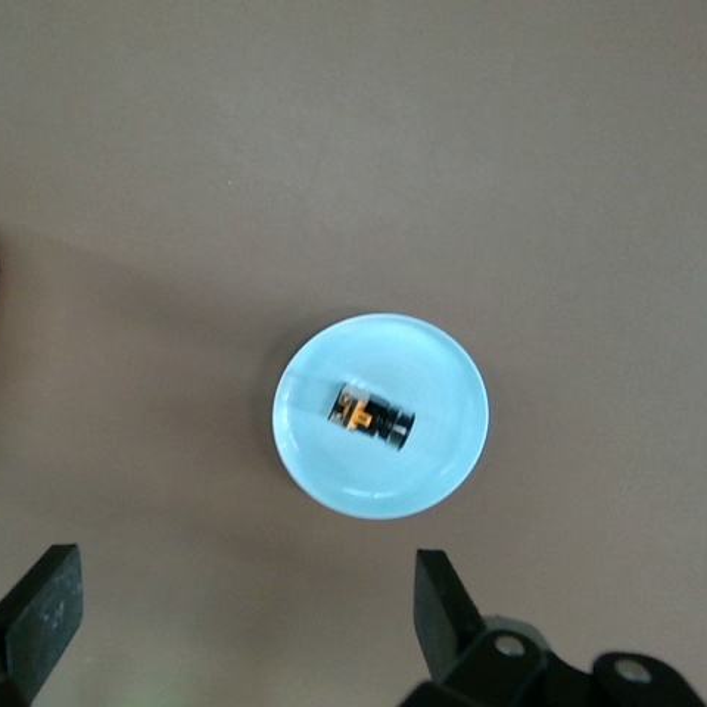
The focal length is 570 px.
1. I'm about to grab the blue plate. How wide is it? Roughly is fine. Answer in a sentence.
I'd put it at 18 centimetres.
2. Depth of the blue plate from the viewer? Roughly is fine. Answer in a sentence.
It's roughly 49 centimetres from the lens.
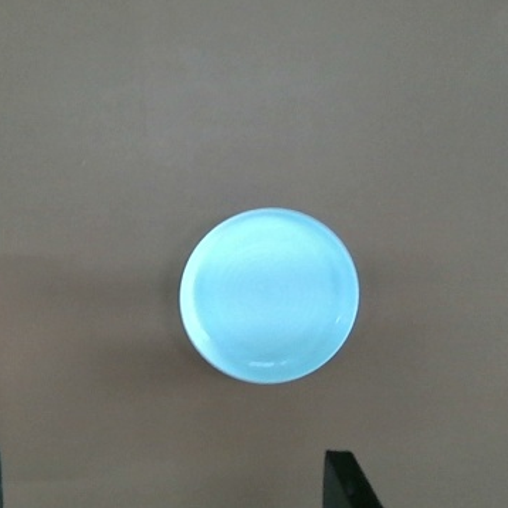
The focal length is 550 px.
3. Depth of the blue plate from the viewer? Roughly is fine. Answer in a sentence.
It's roughly 58 centimetres from the lens.
